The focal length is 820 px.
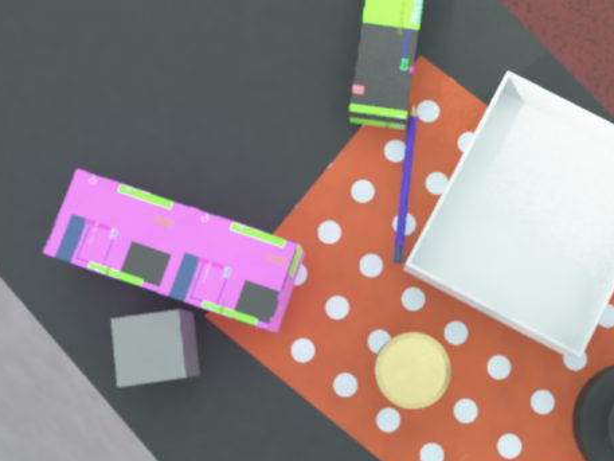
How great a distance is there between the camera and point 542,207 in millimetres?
707

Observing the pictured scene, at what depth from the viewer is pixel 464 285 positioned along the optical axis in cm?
70.3

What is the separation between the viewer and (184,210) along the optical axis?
662 millimetres

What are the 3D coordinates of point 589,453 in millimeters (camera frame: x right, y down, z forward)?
(229, 181, 646)

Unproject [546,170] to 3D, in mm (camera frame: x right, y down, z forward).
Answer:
(212, -54, 712)

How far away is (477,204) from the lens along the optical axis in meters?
0.712

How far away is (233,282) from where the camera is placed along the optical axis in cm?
65.1

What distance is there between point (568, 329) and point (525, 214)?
10.7cm

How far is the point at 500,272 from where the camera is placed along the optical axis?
702mm

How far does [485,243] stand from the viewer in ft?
2.318

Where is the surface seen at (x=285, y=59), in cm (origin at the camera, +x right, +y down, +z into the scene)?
(-1.9, -15.5, 74.9)

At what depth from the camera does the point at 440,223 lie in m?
0.712

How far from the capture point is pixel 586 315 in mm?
685
